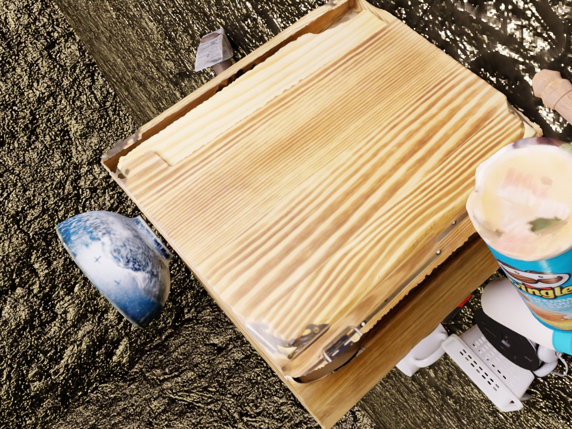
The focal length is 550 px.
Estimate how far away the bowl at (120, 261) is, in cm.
47.7
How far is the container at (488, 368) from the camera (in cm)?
77.4
